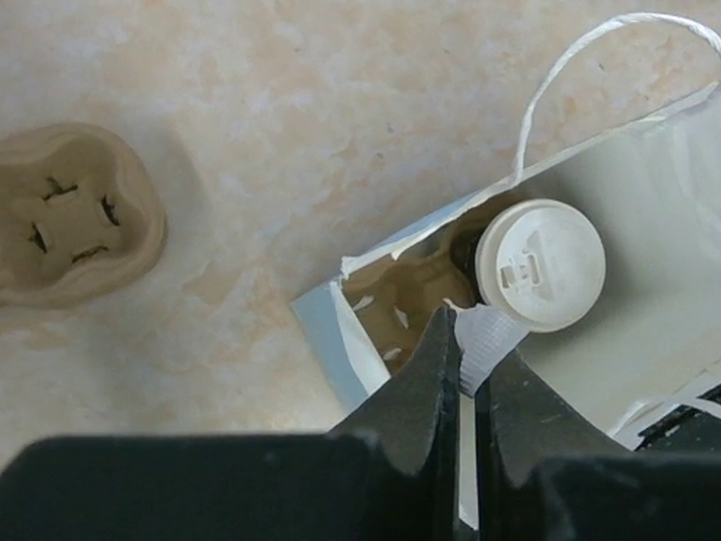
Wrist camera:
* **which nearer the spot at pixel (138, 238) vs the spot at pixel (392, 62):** the spot at pixel (138, 238)
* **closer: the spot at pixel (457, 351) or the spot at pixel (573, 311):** the spot at pixel (457, 351)
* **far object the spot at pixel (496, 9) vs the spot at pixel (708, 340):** the spot at pixel (496, 9)
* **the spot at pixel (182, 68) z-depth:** 512 millimeters
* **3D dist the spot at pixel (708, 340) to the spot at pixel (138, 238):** 349 millimeters
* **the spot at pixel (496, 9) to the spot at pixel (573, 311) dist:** 314 millimeters
